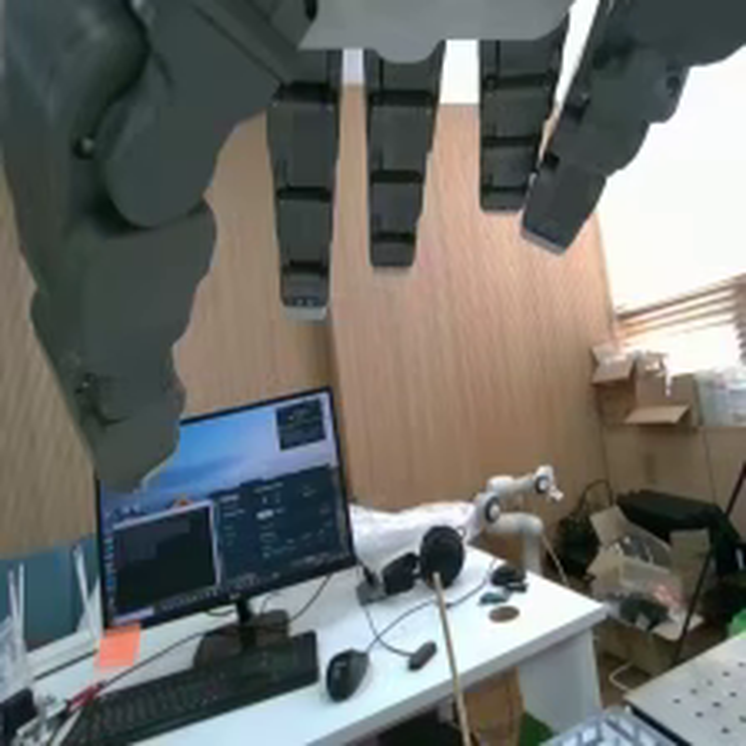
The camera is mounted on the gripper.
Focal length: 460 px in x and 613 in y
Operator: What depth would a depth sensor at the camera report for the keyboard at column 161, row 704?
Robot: The keyboard at column 161, row 704 sits 0.816 m from the camera.
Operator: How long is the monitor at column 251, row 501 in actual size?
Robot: Along its longest axis, the monitor at column 251, row 501 measures 0.532 m.
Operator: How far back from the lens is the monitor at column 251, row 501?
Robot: Along the camera's viewing axis, the monitor at column 251, row 501 is 1.043 m out.
